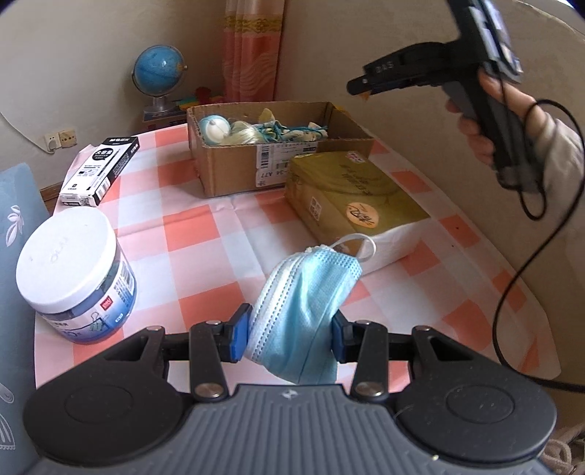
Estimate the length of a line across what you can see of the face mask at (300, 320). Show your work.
Physical size ≈ 7.5 cm
Opposite edges: (283, 379), (324, 245)
Size in the image = √((324 − 283)² + (379 − 245)²) = 140 px
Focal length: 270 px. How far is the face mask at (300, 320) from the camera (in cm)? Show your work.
Distance from the camera = focal length × physical size ÷ size in the image = 270 × 7.5 ÷ 140 = 14.5 cm
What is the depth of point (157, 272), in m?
0.234
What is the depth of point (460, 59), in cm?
13.3
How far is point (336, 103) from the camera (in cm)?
59.1
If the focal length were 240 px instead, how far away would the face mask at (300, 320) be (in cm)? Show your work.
Distance from the camera = focal length × physical size ÷ size in the image = 240 × 7.5 ÷ 140 = 12.9 cm
